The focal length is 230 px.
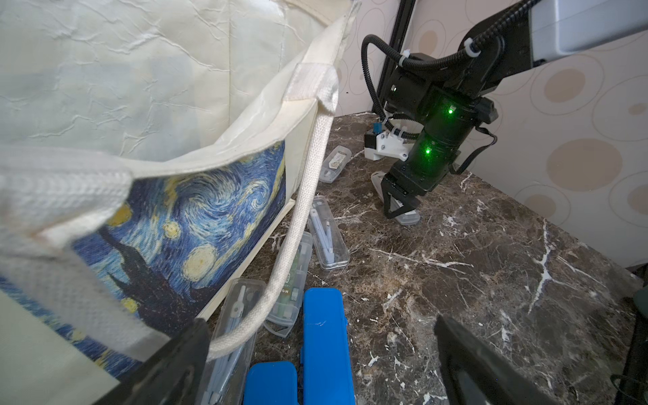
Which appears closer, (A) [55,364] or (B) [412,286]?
(A) [55,364]

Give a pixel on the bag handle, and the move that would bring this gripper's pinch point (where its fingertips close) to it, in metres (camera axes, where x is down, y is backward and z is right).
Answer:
[308,196], offset (-0.054, -0.111, -0.011)

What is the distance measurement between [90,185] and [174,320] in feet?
0.516

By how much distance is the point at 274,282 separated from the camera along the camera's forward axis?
8.36 inches

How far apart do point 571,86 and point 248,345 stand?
716mm

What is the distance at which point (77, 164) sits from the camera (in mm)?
68

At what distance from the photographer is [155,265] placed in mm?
152

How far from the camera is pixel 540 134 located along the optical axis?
511 millimetres

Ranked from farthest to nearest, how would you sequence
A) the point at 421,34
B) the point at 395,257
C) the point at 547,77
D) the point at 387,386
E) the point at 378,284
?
the point at 421,34 → the point at 547,77 → the point at 395,257 → the point at 378,284 → the point at 387,386

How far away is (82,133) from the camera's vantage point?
0.205 metres

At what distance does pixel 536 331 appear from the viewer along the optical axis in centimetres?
30.8

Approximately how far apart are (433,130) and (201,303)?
32.3 centimetres

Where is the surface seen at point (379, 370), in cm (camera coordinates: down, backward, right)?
(17.8, -25.6, 6.6)

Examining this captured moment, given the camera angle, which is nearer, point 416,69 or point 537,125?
point 416,69

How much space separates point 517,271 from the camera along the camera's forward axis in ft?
1.234

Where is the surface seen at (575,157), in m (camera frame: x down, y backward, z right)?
(-0.088, -0.477, 0.537)

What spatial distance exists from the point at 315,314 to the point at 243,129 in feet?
0.690

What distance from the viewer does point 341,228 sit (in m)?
0.396
